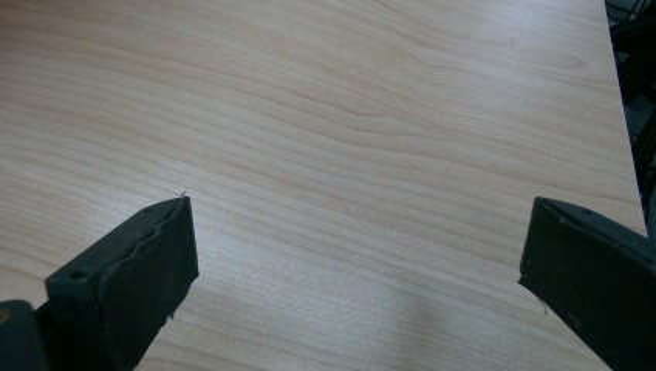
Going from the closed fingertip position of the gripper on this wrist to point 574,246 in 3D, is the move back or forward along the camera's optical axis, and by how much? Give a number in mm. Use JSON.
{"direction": "back", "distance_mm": 39}

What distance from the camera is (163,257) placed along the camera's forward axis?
74 millimetres

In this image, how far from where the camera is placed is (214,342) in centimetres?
11.1

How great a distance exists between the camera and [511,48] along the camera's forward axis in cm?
20.4

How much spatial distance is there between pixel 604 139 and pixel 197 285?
21.0cm

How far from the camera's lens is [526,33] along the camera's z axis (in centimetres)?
21.5

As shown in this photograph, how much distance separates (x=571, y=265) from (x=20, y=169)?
0.187 m

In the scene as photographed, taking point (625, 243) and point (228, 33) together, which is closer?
point (625, 243)

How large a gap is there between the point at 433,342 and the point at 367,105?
11.0 cm

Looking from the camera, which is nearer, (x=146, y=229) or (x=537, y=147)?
(x=146, y=229)

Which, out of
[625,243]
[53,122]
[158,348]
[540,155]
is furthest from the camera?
[540,155]

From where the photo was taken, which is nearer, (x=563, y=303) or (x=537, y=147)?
(x=563, y=303)

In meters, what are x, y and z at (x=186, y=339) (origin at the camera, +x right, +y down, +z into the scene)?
(-0.046, 0.050, 0.110)

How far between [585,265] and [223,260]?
4.25 inches

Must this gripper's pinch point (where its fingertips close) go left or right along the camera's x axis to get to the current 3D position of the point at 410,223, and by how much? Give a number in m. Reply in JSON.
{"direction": "right", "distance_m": 0.026}

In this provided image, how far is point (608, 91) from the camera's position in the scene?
0.640ft

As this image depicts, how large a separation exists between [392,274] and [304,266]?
0.034 metres

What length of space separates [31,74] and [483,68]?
0.759ft

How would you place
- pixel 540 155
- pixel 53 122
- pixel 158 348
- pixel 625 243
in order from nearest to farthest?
pixel 625 243 → pixel 158 348 → pixel 53 122 → pixel 540 155

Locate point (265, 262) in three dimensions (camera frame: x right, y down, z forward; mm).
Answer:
(-23, 28, 125)

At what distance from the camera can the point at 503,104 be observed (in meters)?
0.181

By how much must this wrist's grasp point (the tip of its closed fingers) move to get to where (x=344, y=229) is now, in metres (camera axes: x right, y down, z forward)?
(-0.002, 0.009, 0.023)

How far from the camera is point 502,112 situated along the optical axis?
17.7 cm

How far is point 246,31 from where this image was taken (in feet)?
0.607

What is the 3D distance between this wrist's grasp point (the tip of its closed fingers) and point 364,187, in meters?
0.035

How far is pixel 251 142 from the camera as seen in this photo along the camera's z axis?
15.0 cm

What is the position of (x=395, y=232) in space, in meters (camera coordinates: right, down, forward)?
(0.028, 0.019, 0.137)
